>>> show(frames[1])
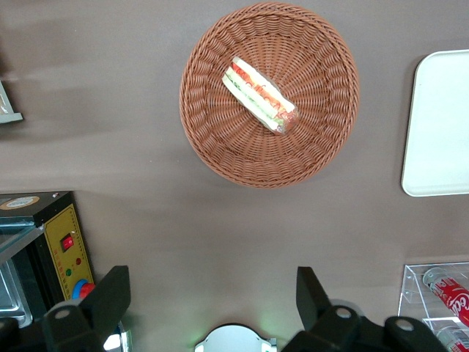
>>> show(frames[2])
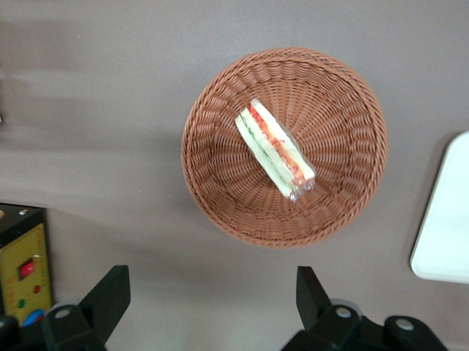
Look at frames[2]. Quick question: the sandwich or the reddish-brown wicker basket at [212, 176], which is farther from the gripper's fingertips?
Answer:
The reddish-brown wicker basket.
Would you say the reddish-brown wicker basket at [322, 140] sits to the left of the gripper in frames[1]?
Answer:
Nope.
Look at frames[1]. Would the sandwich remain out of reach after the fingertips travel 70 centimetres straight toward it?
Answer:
Nope.
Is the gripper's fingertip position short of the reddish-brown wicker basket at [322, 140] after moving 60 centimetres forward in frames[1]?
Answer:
Nope.
